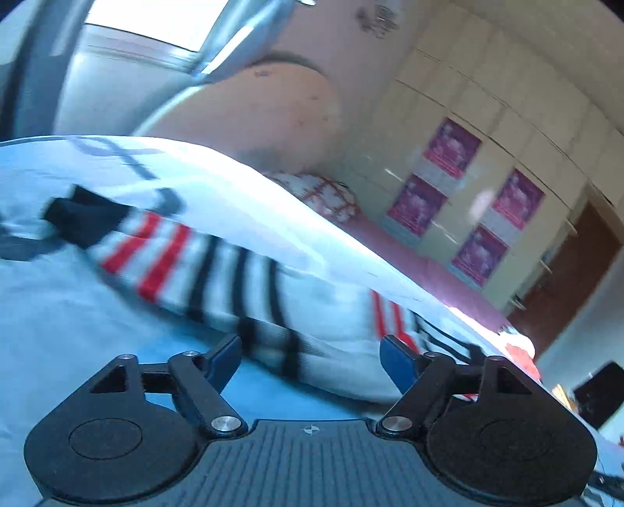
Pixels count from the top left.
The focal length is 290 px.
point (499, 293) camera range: 7.7 feet
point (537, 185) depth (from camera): 6.4 feet
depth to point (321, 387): 0.6 feet
